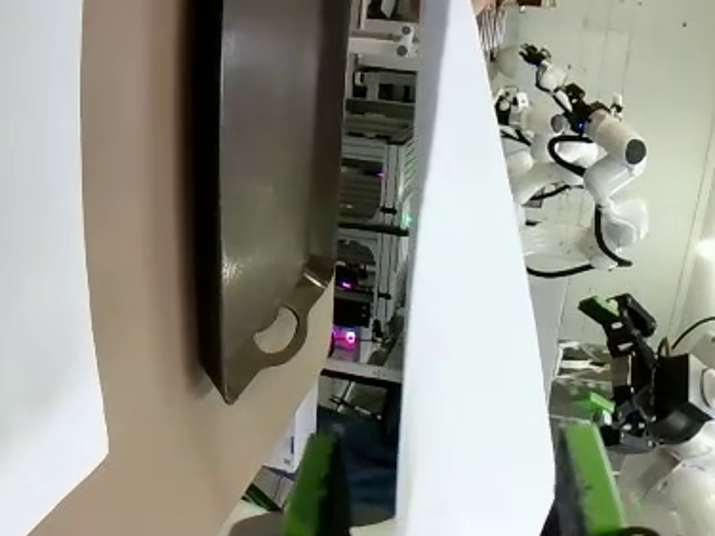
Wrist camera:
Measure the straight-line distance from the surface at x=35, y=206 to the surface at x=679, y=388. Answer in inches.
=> 22.0
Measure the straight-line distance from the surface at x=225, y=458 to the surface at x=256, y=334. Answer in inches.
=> 4.8
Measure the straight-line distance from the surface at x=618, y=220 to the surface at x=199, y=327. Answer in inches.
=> 64.8
